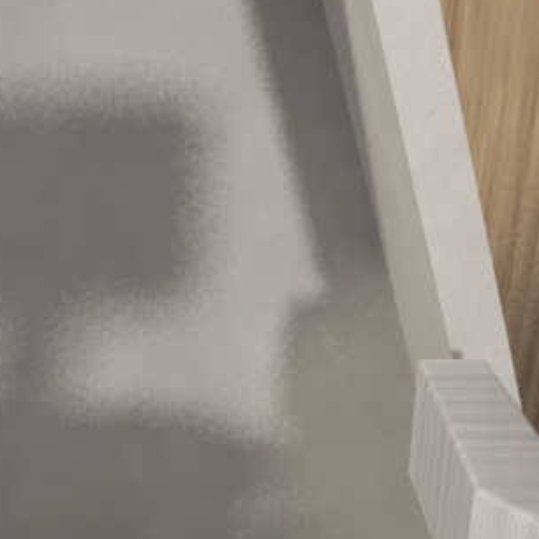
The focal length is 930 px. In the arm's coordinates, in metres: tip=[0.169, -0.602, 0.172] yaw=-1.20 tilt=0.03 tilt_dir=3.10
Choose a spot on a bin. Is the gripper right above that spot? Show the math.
Bin: pixel (74, 140)
Going straight down, the gripper lands at: (135, 162)
Gap right in the image ≈ -0.013 m
Gap up in the image ≈ 0.005 m
Image right, in the arm's axes = (cos(yaw), sin(yaw)) = (cos(-1.20), sin(-1.20)) = (0.362, -0.932)
Image up, in the arm's axes = (-sin(yaw), cos(yaw)) = (0.932, 0.362)
Move = gap right × image right + gap up × image up = -0.013 × (0.362, -0.932) + 0.005 × (0.932, 0.362) = (0.000, 0.014) m
Target = tip + move = (0.169, -0.602) + (0.000, 0.014) = (0.169, -0.588) m
Distance to move = √(0.000² + 0.014²) = 0.014 m
Lined up (within 0.02 m)? 0.014 < 0.02, so yes
